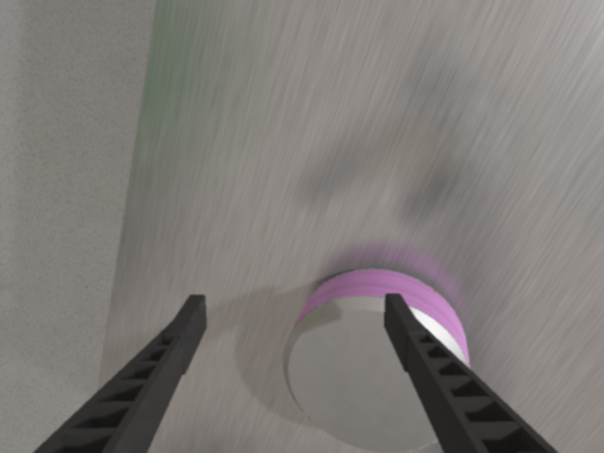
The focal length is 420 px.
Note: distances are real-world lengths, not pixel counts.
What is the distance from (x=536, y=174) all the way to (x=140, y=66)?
0.902m

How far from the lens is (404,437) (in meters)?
0.190

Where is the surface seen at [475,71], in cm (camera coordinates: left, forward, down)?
(-6.8, 16.3, -6.1)

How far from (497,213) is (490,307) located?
4.7cm

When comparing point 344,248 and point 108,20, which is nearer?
point 344,248

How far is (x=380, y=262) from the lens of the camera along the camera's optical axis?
0.202 metres

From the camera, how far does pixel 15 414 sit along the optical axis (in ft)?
4.777

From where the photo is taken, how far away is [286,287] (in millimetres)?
221

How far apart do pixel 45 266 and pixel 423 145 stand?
4.130 ft

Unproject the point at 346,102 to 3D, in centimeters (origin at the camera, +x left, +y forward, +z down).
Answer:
(-2.0, 18.1, -5.4)

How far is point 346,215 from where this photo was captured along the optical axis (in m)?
0.198

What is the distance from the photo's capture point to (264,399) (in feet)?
0.829

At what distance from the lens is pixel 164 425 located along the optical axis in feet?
0.937

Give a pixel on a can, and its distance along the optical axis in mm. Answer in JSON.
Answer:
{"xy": [363, 361], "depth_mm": 182}

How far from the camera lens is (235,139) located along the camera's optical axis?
200 millimetres

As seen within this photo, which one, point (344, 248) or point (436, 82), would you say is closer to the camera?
point (436, 82)

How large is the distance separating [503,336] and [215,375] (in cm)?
16.5
